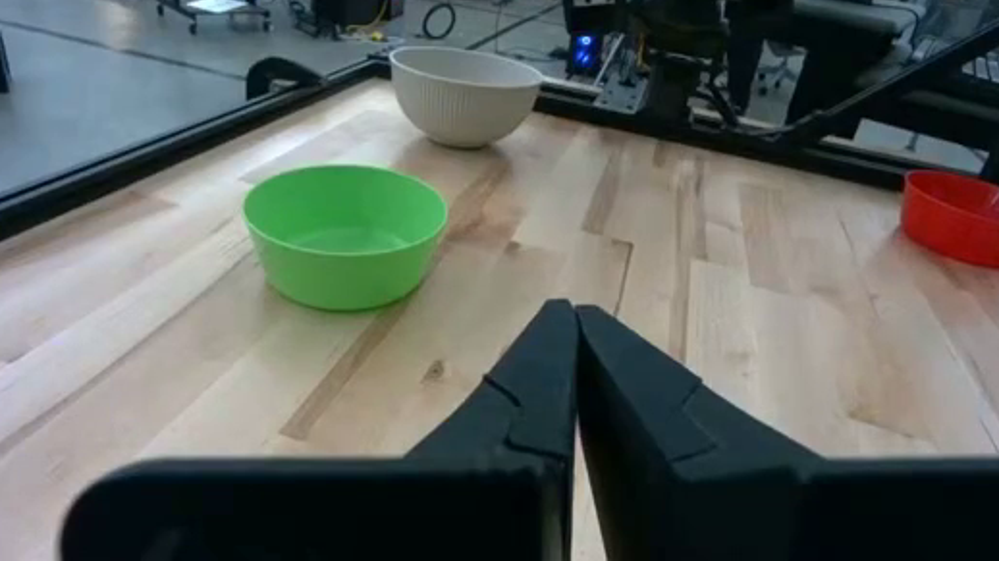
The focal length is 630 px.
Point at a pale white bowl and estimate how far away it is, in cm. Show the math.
Location: (465, 91)
Endpoints: (393, 89), (530, 108)
Span in the image = √((530 − 393)² + (108 − 89)²) = 138 px
Physical span ≈ 13.1 cm
Distance from the camera = focal length × physical span ÷ span in the image = 630 × 13.1 ÷ 138 = 59.8 cm
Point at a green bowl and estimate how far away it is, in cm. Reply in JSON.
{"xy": [346, 222], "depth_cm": 42.6}
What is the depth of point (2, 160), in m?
2.076
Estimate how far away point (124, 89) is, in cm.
267.5
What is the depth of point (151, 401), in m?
0.275
